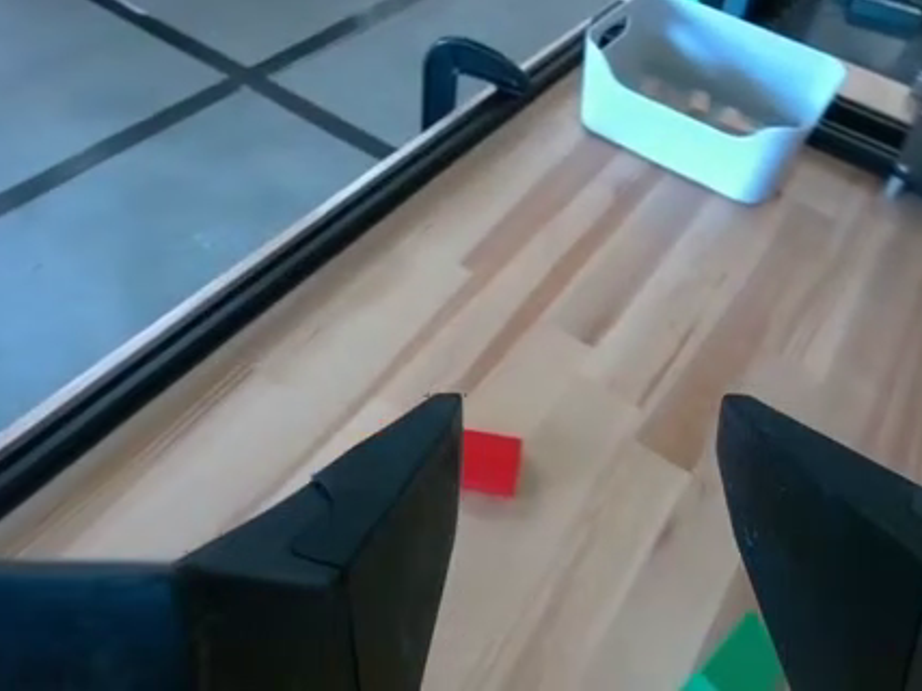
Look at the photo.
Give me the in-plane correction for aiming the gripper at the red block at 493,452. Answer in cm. Shift it 3.6 cm to the left and 15.1 cm down.
